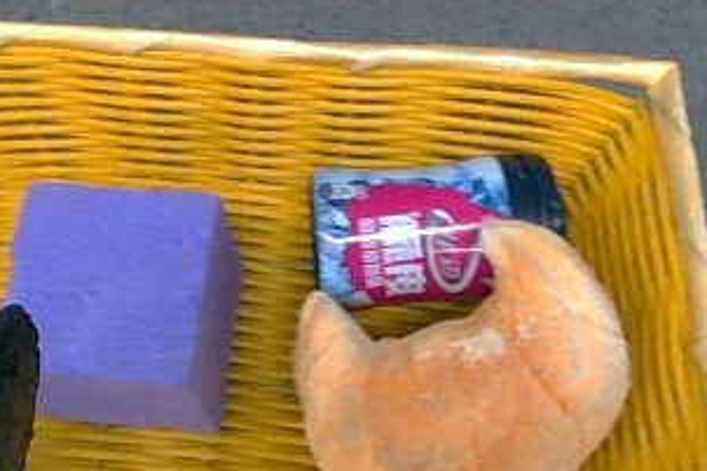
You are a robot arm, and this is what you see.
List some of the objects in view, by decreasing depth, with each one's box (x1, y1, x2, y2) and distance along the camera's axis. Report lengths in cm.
- blue and pink can: [314, 152, 567, 309]; 28.0 cm
- purple cube: [5, 183, 241, 431]; 25.3 cm

